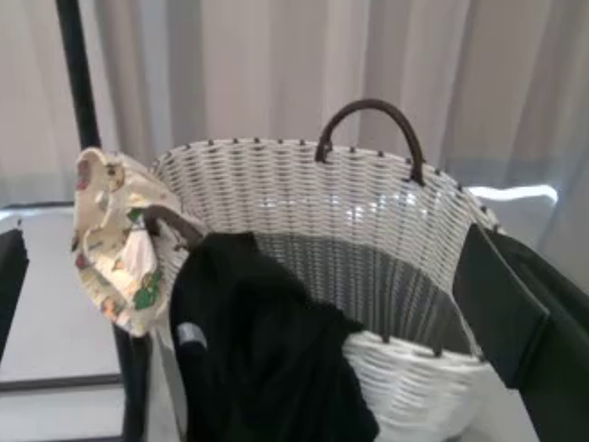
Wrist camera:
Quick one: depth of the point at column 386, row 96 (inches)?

57.7 in

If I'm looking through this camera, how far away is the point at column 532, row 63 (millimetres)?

1496 mm

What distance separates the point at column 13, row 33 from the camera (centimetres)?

126.9 cm

